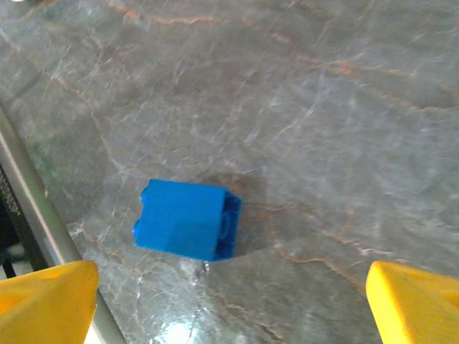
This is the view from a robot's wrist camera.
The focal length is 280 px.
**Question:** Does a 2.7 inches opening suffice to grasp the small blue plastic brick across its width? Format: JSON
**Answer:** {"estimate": true}

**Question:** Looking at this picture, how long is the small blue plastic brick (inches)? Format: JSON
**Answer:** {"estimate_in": 1.9}

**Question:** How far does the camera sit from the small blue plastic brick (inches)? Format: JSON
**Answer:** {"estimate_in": 4.8}

